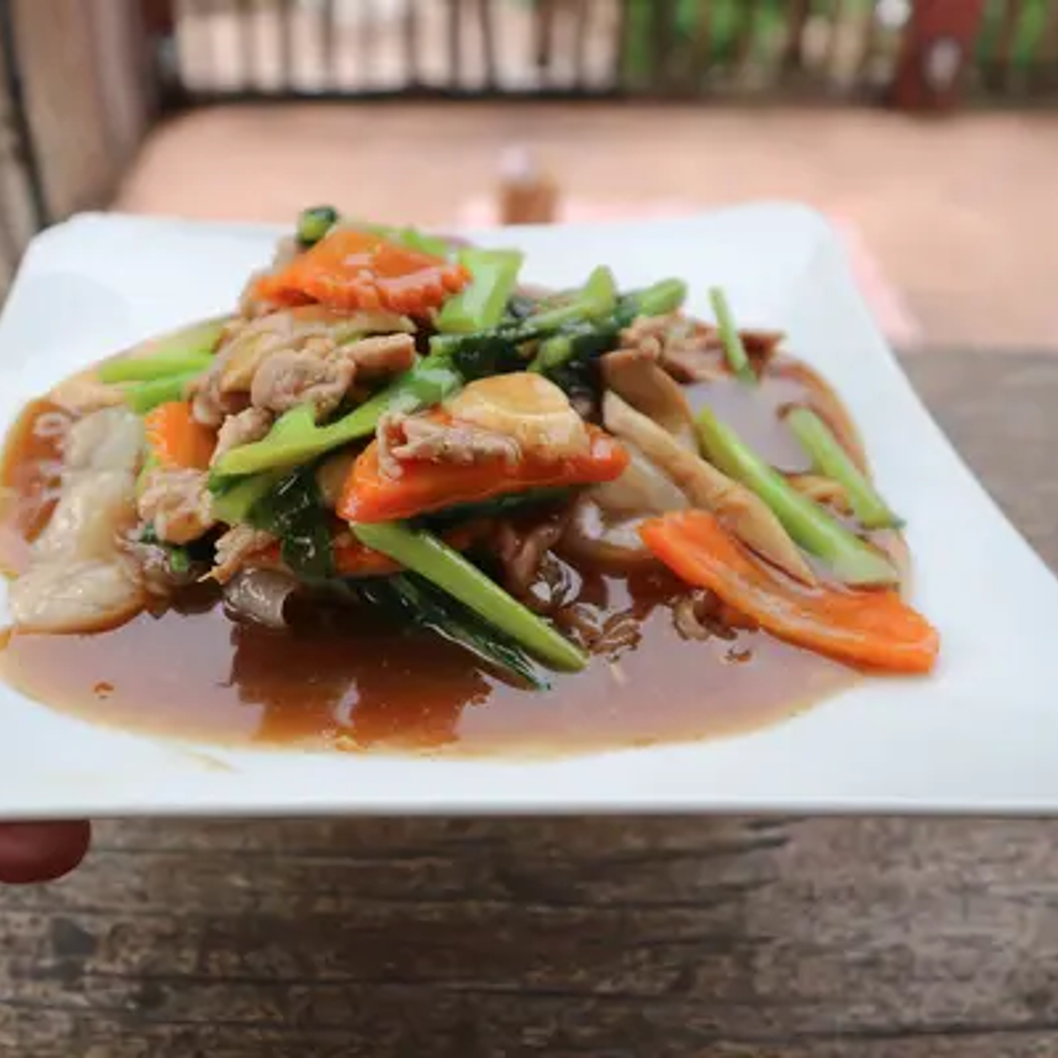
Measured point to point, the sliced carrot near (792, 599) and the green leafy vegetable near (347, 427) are 8.0 cm apart.
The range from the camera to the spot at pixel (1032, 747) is 25.2 cm.
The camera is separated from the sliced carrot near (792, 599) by 29.3 cm.
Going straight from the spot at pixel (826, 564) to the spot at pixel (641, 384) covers 4.7 cm.
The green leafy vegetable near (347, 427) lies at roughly 28.7 cm from the camera.
